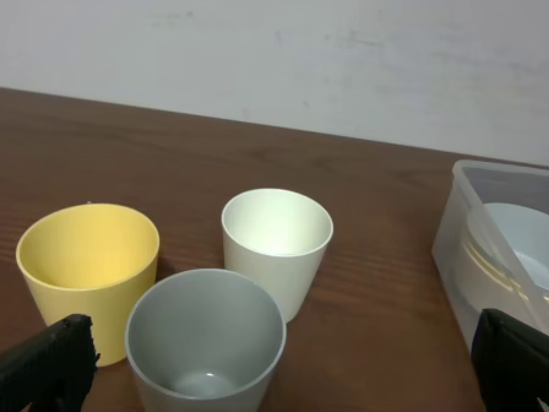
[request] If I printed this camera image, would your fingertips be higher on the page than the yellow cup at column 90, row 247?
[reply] No.
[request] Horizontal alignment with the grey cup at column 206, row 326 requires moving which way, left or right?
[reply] I'd say left.
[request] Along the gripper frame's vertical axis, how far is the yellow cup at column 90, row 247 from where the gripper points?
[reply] Go 8.0 cm down.
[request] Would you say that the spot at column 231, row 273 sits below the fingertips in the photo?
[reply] No.
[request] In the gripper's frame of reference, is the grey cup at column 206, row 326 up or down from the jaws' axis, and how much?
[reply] Go 10.7 cm down.
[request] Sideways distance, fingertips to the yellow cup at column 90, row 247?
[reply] About 12.7 cm left, I think.
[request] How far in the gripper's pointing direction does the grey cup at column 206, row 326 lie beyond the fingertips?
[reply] It's 10.9 cm.
